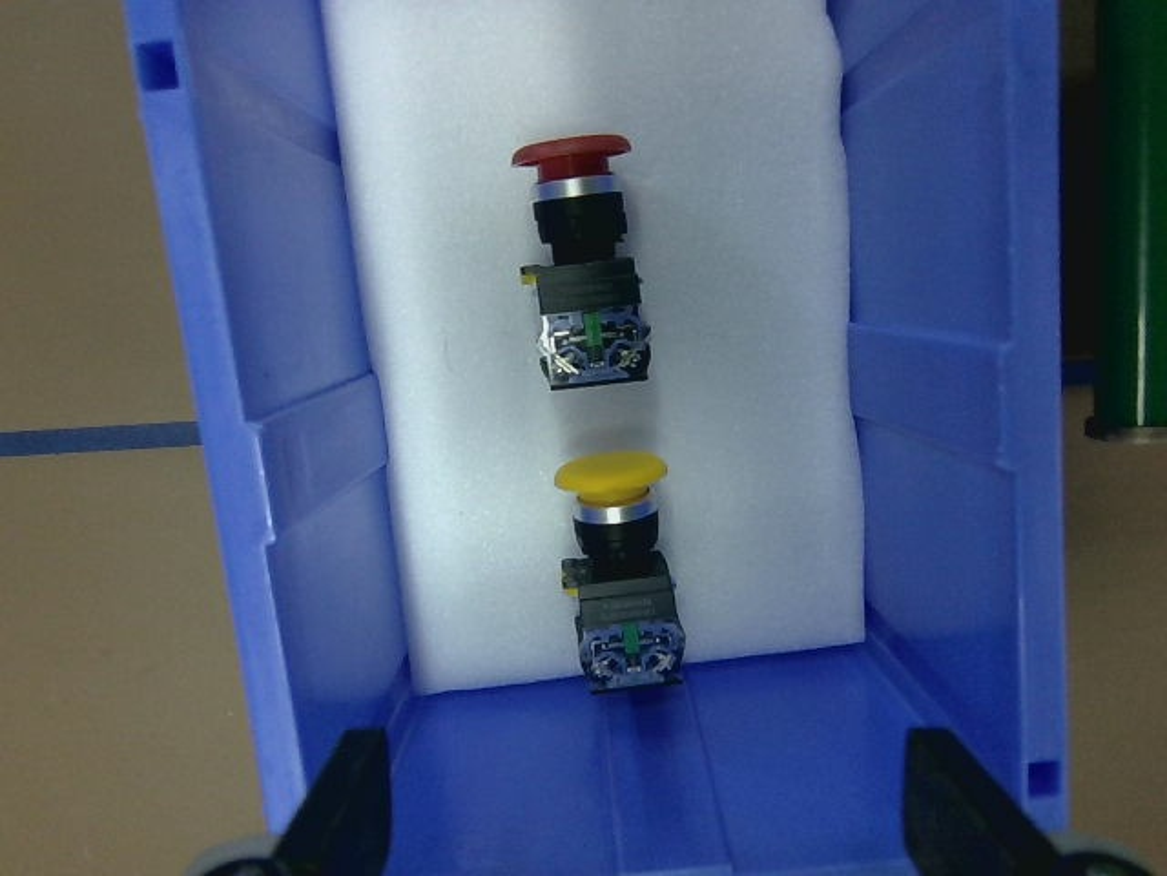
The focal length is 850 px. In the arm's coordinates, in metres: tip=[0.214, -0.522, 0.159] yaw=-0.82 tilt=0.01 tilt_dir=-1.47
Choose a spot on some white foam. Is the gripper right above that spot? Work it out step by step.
White foam: pixel (719, 90)
Going straight down, the gripper lands at: (626, 570)
Gap right in the image: about 0.036 m
Gap up in the image: about 0.158 m
Image right, in the arm's axes = (cos(yaw), sin(yaw)) = (cos(-0.82), sin(-0.82)) = (0.682, -0.731)
Image up, in the arm's axes = (-sin(yaw), cos(yaw)) = (0.731, 0.682)
Move = gap right * image right + gap up * image up = 0.036 * (0.682, -0.731) + 0.158 * (0.731, 0.682) = (0.140, 0.081) m
Goal = tip + move = (0.214, -0.522) + (0.140, 0.081) = (0.354, -0.441) m
Distance to move = sqrt(0.140^2 + 0.081^2) = 0.162 m
Lined up (within 0.02 m)? 0.162 >= 0.02, so no
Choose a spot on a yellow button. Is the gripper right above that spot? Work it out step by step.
Yellow button: pixel (606, 479)
Going straight down, the gripper lands at: (626, 570)
Gap right in the image: about -0.006 m
Gap up in the image: about 0.032 m
Image right, in the arm's axes = (cos(yaw), sin(yaw)) = (cos(-0.82), sin(-0.82)) = (0.682, -0.731)
Image up, in the arm's axes = (-sin(yaw), cos(yaw)) = (0.731, 0.682)
Move = gap right * image right + gap up * image up = -0.006 * (0.682, -0.731) + 0.032 * (0.731, 0.682) = (0.019, 0.026) m
Goal = tip + move = (0.214, -0.522) + (0.019, 0.026) = (0.233, -0.496) m
Distance to move = sqrt(0.019^2 + 0.026^2) = 0.032 m
Lined up (within 0.02 m)? 0.032 >= 0.02, so no
